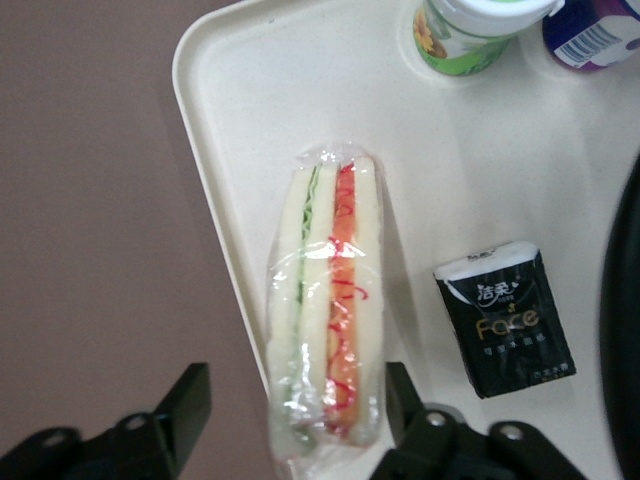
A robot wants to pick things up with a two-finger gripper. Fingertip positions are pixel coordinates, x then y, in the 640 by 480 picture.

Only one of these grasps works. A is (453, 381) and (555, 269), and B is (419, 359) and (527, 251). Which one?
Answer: A

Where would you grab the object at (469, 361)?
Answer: [[431, 332], [562, 294]]

